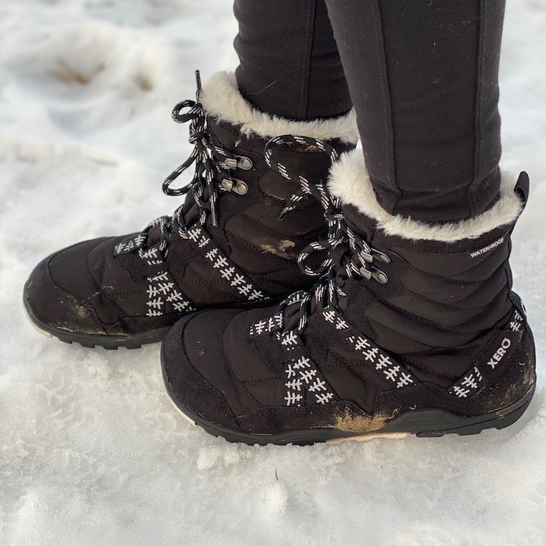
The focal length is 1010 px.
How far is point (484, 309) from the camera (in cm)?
70.8
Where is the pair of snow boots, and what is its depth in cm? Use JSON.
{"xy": [300, 293], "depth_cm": 79.0}
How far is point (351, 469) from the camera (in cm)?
74.7
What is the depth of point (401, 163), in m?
0.637
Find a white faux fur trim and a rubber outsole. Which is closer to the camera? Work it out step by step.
White faux fur trim: pixel (407, 227), depth ≈ 65.8 cm
Rubber outsole: pixel (391, 428), depth ≈ 74.4 cm
Compare the depths: 65.8 < 74.4
Closer to the camera: white faux fur trim
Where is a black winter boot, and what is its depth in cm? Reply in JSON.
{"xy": [368, 332], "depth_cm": 71.9}
